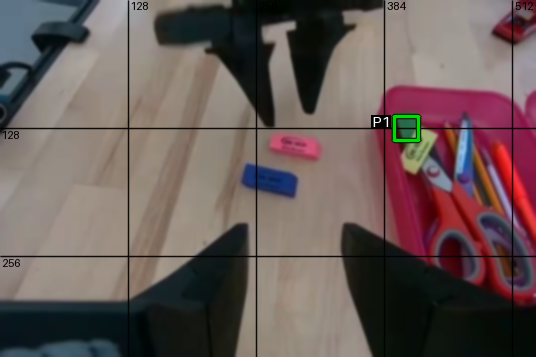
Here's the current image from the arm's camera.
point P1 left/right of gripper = Right.
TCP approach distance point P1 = 22.5 centimeters.
